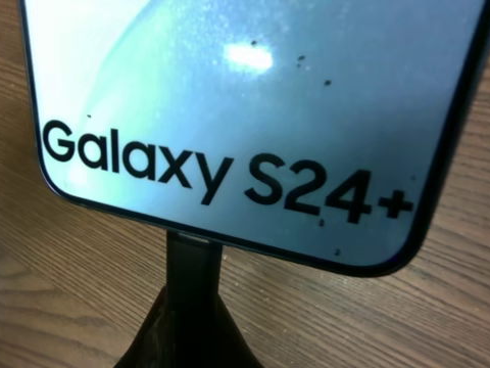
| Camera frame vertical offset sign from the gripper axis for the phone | Up |
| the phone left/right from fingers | Right: 0.009 metres |
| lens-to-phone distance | 0.054 metres |
